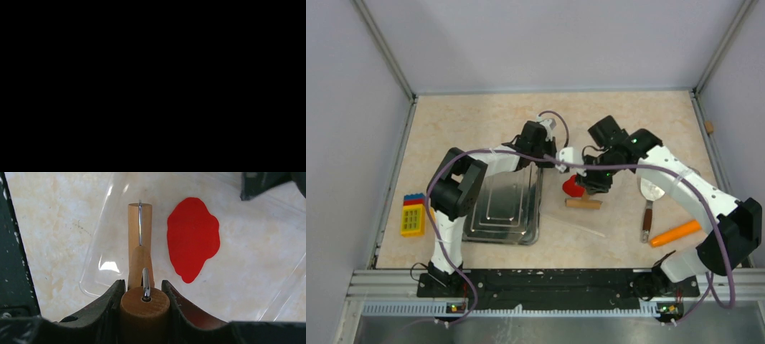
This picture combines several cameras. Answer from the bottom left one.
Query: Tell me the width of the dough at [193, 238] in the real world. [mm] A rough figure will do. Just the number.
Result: 102
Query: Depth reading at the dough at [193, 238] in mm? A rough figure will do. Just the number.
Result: 296
